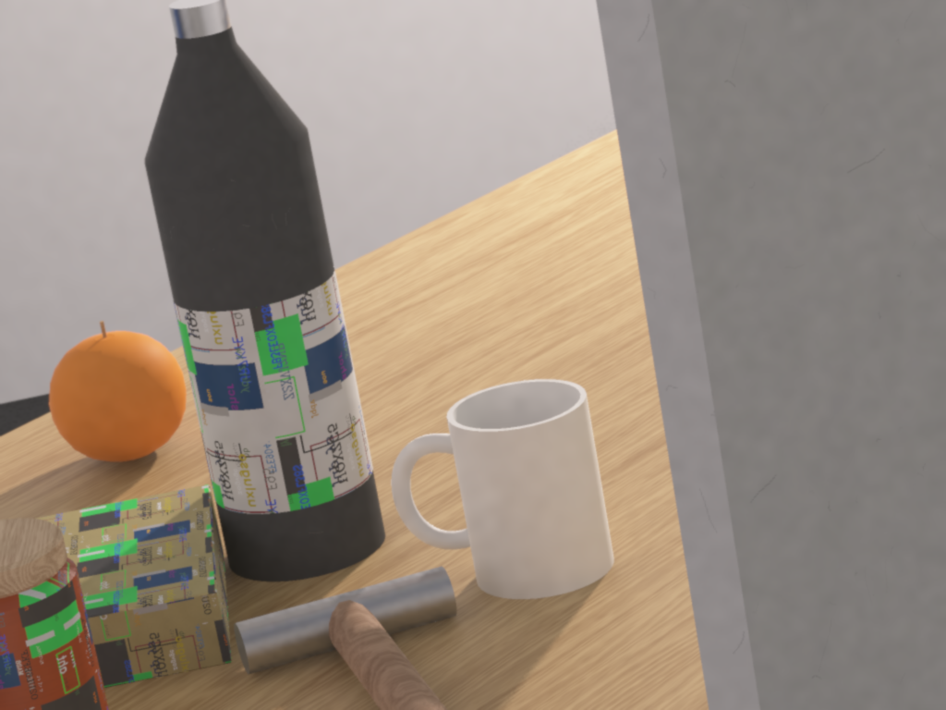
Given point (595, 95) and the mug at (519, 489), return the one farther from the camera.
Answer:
point (595, 95)
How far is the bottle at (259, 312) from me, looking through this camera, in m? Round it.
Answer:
1.6 m
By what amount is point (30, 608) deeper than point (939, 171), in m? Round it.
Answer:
0.4 m
